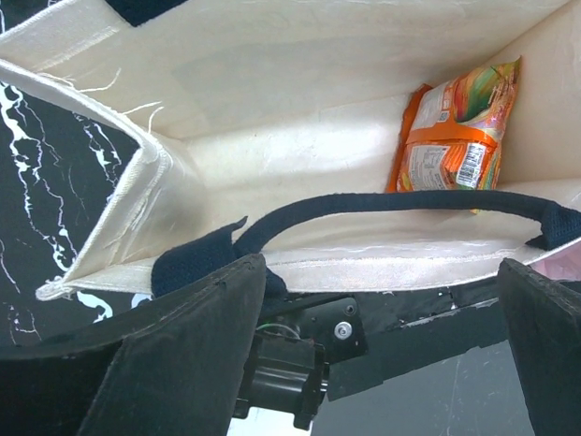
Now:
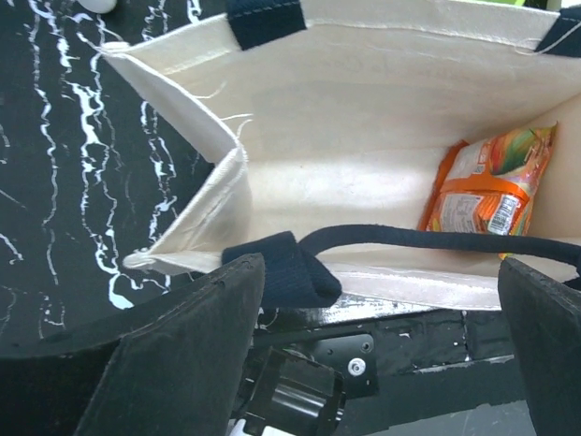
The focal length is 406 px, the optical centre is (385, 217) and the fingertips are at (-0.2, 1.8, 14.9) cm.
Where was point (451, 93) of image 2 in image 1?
[398, 38]
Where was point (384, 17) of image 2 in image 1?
out of view
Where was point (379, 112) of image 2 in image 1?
[326, 67]
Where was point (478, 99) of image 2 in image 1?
[430, 41]
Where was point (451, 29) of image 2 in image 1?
out of view
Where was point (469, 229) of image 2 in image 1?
[437, 183]
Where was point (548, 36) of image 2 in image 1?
out of view
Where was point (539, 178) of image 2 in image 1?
[505, 120]
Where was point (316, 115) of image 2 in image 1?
[256, 80]
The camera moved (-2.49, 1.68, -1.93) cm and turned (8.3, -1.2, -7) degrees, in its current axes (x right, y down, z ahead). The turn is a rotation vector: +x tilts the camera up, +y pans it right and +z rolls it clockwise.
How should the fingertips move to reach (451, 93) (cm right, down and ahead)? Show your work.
Same point in image 1: (398, 38)
Lens distortion: small
Without the rotation = (398, 38) rotated by (-8.3, 1.2, 7) degrees = (423, 107)
Parallax in x = 423 - 451 = -28 px
Pixels from centre = 423 - 385 = 38 px
Depth = (focal length * move right - pixels from centre * move ahead) / parallax = (406 * (-2.49) - 38 * (-1.93)) / (-28) = (-1010.94 - (-73.34)) / (-28) = -937.6 / (-28) = 33.5 cm
Right of the camera = (x - centre x) * depth / focal length = (451 - 385) * 33.5 / 406 = 5.4 cm
Down from the camera = (y - centre y) * depth / focal length = (93 - 217) * 33.5 / 406 = -10.2 cm
From the fingertips = (right, down, depth) - fingertips = (5.4, -10.2, 33.5) - (-0.2, 1.8, 14.9) = (5.6, -12.0, 18.6) cm
If I closed now, would that point be between the fingertips? no
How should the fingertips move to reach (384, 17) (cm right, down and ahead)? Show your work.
Same point in image 1: out of view, so can't triangulate
Estimated depth ~ 23.0 cm
Right of the camera = (x - centre x) * depth / focal length = (384 - 385) * 23.0 / 406 = -0.1 cm
Down from the camera = (y - centre y) * depth / focal length = (17 - 217) * 23.0 / 406 = -11.3 cm
From the fingertips = (right, down, depth) - fingertips = (-0.1, -11.3, 23.0) - (-0.2, 1.8, 14.9) = (0.1, -13.1, 8.1) cm
If I closed now, would that point be between the fingertips? no
